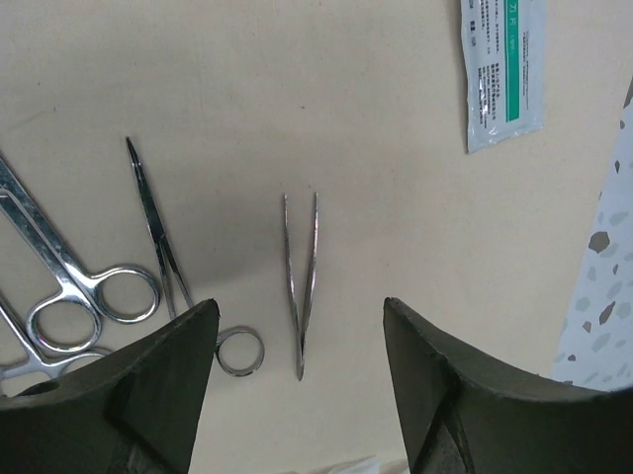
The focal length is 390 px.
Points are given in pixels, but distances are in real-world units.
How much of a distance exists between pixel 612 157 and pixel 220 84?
24.1 centimetres

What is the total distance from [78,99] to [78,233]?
0.167 ft

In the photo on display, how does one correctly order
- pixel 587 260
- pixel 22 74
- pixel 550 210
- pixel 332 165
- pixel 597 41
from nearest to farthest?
pixel 22 74, pixel 332 165, pixel 597 41, pixel 550 210, pixel 587 260

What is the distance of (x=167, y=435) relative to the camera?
0.096 metres

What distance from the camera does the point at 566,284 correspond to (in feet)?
0.863

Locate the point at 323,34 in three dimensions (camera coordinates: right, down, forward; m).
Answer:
(0.000, -0.084, 0.155)

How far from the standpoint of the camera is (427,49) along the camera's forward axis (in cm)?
17.2

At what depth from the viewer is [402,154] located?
18.6cm

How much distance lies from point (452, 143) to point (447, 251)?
0.195 ft

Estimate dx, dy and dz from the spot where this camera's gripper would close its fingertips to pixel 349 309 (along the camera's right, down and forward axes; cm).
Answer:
(2.2, 1.3, 5.9)

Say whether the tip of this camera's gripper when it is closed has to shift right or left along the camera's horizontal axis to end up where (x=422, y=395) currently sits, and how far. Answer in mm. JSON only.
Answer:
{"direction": "right", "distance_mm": 33}

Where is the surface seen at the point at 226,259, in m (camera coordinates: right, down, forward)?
(-0.044, 0.009, 0.175)

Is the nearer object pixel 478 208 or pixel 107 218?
pixel 107 218

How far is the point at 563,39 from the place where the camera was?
19.4 centimetres

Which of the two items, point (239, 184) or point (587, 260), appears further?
point (587, 260)

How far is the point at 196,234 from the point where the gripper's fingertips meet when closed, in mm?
57

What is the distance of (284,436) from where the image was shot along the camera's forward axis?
8.70 inches

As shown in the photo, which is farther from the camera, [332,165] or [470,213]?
[470,213]

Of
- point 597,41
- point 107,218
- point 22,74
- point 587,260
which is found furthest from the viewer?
point 587,260

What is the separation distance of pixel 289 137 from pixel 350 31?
5.0 centimetres

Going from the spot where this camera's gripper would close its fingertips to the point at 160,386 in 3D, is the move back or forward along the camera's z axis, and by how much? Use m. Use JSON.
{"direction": "back", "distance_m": 0.056}

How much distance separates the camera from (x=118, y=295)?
164mm

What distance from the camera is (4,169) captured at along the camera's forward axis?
0.443 ft

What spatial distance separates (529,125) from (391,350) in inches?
5.82

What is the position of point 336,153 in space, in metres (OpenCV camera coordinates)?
(0.006, -0.039, 0.175)

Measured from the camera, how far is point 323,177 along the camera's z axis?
0.177 m

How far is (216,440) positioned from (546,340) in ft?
0.765
